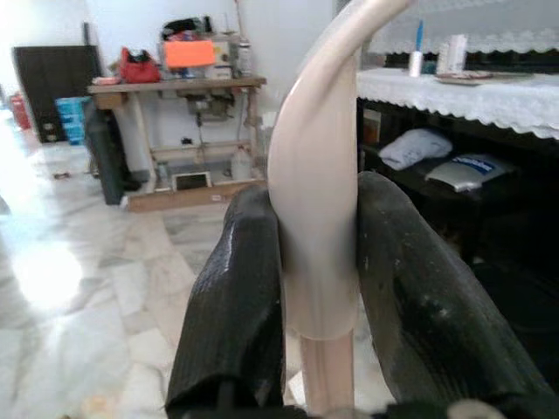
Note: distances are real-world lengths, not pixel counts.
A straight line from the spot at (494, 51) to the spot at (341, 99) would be 149.3cm long.
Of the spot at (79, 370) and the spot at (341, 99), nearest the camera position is the spot at (341, 99).
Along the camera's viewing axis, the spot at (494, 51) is 125.0cm out.
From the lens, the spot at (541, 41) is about 108.9cm away.
